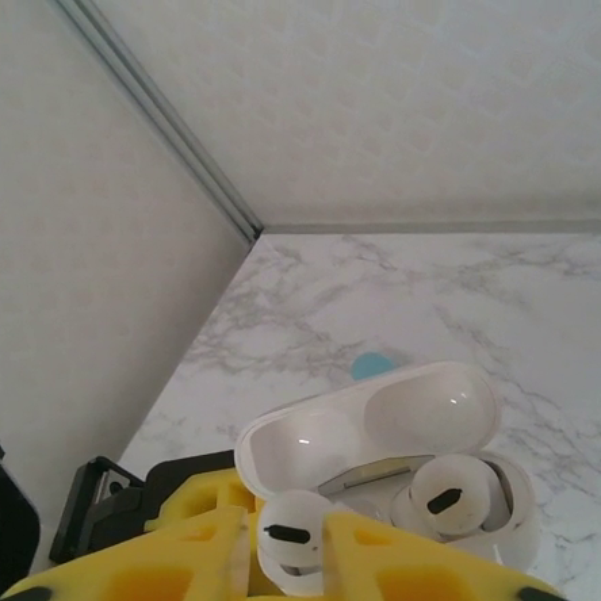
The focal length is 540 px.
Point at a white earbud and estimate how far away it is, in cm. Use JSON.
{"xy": [452, 500], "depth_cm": 10.4}
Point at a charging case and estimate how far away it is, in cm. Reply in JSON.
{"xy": [353, 443], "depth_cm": 11.9}
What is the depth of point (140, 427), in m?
0.832
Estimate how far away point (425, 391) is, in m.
0.116
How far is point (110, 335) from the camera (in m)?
0.780
